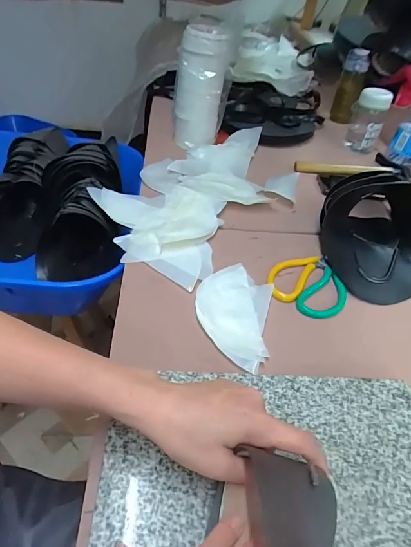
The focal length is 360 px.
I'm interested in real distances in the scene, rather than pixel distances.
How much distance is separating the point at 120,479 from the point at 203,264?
0.287 m

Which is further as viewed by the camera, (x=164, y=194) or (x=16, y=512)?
(x=164, y=194)

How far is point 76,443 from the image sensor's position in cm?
97.8

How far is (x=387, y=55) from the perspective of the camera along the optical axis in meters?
0.847

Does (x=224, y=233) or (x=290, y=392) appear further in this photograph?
(x=224, y=233)

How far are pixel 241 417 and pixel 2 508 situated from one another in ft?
0.861

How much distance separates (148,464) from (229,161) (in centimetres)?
60.8

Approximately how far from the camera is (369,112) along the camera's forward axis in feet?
2.656

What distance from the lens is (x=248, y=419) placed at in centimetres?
26.4

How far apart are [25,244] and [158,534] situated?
2.509 feet

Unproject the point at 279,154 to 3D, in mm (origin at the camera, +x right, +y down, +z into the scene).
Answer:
(173, -280, 854)

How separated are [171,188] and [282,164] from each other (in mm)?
350

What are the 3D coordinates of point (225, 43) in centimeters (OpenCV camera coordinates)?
(3.7, -43.0, 68.0)

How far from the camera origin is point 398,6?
2.773 feet

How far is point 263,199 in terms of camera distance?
64.1cm

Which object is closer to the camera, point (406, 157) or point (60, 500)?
point (60, 500)

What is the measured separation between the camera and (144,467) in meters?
0.293

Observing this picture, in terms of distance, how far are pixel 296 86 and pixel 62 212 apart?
2.346ft

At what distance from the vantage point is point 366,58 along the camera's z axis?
846 mm

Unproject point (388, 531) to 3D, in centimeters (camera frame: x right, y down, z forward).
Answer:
(14.0, 19.7, 27.8)

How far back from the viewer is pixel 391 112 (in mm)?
872

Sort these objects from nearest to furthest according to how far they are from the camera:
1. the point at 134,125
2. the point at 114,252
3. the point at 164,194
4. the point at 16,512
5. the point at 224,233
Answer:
the point at 16,512, the point at 224,233, the point at 164,194, the point at 114,252, the point at 134,125

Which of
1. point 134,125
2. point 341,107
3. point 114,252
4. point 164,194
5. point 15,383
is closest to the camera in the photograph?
point 15,383
